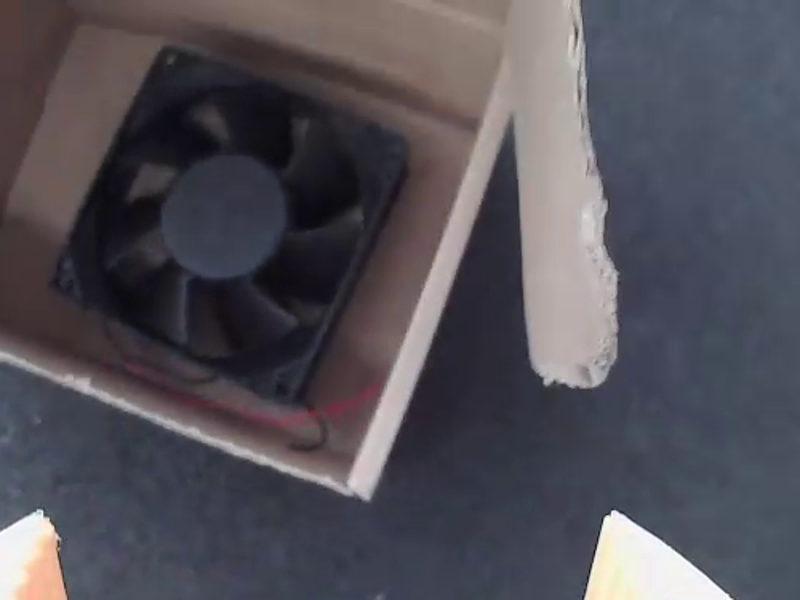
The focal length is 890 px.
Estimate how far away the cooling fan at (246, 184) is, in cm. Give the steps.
Real size ≈ 9.4 cm
Edge pixels: (170, 348), (290, 91)
Size in pixels = √((290 - 170)² + (348 - 91)²) = 284 px
Depth = focal length × real size / size in pixels = 890 × 9.4 / 284 = 29.5 cm
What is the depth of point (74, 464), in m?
0.31
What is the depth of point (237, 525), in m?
0.31
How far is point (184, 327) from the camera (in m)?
0.28
